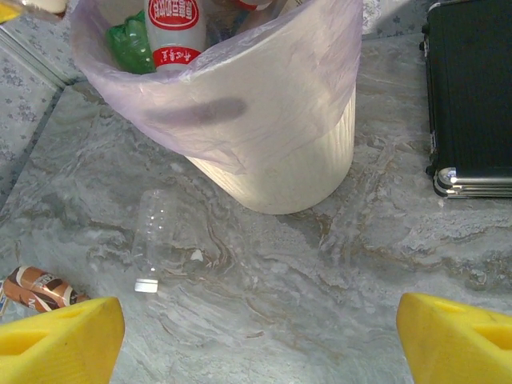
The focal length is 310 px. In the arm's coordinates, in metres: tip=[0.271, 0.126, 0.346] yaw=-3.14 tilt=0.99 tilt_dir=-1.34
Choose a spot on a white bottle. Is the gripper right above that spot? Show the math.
White bottle: at (174, 24)
Going straight down, the gripper lands at: (352, 350)
Error right in the picture ≈ -0.086 m
Error up in the picture ≈ 0.244 m
Picture right, in the arm's axes = (cos(yaw), sin(yaw)) = (cos(-3.14), sin(-3.14)) = (-1.000, -0.002)
Picture up, in the arm's axes = (-sin(yaw), cos(yaw)) = (0.002, -1.000)
Move = error right × picture right + error up × picture up = -0.086 × (-1.000, -0.002) + 0.244 × (0.002, -1.000) = (0.086, -0.244) m
Goal = tip + move = (0.271, 0.126) + (0.086, -0.244) = (0.357, -0.118) m
Distance to move = √(0.086² + (-0.244)²) = 0.259 m
Lined up (within 0.02 m)? 0.259 ≥ 0.02, so no
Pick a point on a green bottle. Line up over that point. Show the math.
Green bottle: at (132, 44)
Going straight down, the gripper lands at: (352, 350)
Error right in the picture ≈ -0.147 m
Error up in the picture ≈ 0.265 m
Picture right, in the arm's axes = (cos(yaw), sin(yaw)) = (cos(-3.14), sin(-3.14)) = (-1.000, -0.002)
Picture up, in the arm's axes = (-sin(yaw), cos(yaw)) = (0.002, -1.000)
Move = error right × picture right + error up × picture up = -0.147 × (-1.000, -0.002) + 0.265 × (0.002, -1.000) = (0.148, -0.265) m
Goal = tip + move = (0.271, 0.126) + (0.148, -0.265) = (0.419, -0.139) m
Distance to move = √(0.148² + (-0.265)²) = 0.304 m
Lined up before the move (within 0.02 m)? 0.304 ≥ 0.02, so no
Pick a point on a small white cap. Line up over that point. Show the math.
Small white cap: at (145, 285)
Going straight down, the gripper lands at: (352, 350)
Error right in the picture ≈ -0.279 m
Error up in the picture ≈ 0.092 m
Picture right, in the arm's axes = (cos(yaw), sin(yaw)) = (cos(-3.14), sin(-3.14)) = (-1.000, -0.002)
Picture up, in the arm's axes = (-sin(yaw), cos(yaw)) = (0.002, -1.000)
Move = error right × picture right + error up × picture up = -0.279 × (-1.000, -0.002) + 0.092 × (0.002, -1.000) = (0.279, -0.091) m
Goal = tip + move = (0.271, 0.126) + (0.279, -0.091) = (0.550, 0.035) m
Distance to move = √(0.279² + (-0.091)²) = 0.293 m
Lined up before the move (within 0.02 m)? 0.293 ≥ 0.02, so no
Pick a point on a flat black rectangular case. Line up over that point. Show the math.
Flat black rectangular case: at (472, 96)
Going straight down, the gripper lands at: (352, 350)
Error right in the picture ≈ 0.194 m
Error up in the picture ≈ 0.272 m
Picture right, in the arm's axes = (cos(yaw), sin(yaw)) = (cos(-3.14), sin(-3.14)) = (-1.000, -0.002)
Picture up, in the arm's axes = (-sin(yaw), cos(yaw)) = (0.002, -1.000)
Move = error right × picture right + error up × picture up = 0.194 × (-1.000, -0.002) + 0.272 × (0.002, -1.000) = (-0.193, -0.272) m
Goal = tip + move = (0.271, 0.126) + (-0.193, -0.272) = (0.078, -0.146) m
Distance to move = √((-0.193)² + (-0.272)²) = 0.334 m
Lined up before the move (within 0.02 m)? 0.334 ≥ 0.02, so no
